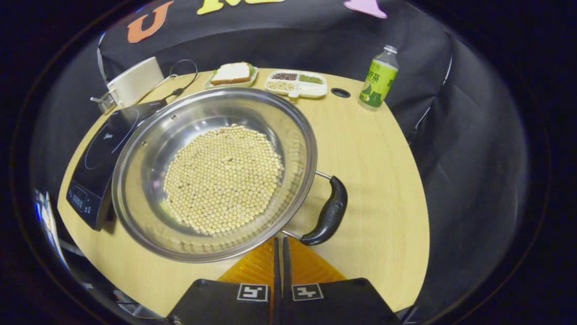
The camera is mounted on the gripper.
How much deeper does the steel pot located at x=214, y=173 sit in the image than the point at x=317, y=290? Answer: Approx. 0.155 m.
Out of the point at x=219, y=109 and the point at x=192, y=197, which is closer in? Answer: The point at x=192, y=197.
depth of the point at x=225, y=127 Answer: Approx. 0.253 m.
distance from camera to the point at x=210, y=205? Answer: Approx. 0.185 m.
